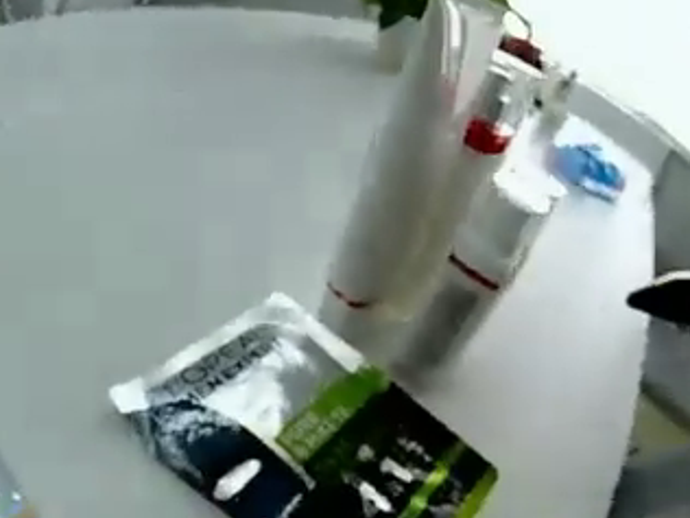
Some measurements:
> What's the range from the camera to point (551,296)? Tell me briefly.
Estimated at 15.1 inches.
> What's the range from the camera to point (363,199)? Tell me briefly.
Estimated at 8.2 inches.
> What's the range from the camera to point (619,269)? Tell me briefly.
Estimated at 19.8 inches.
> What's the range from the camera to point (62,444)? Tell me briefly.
Estimated at 6.1 inches.
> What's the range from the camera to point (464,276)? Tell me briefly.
Estimated at 7.9 inches.
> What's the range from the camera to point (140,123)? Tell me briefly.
Estimated at 15.9 inches.
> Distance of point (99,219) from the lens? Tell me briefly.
Somewhere near 10.9 inches.
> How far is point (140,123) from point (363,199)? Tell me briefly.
roughly 11.9 inches
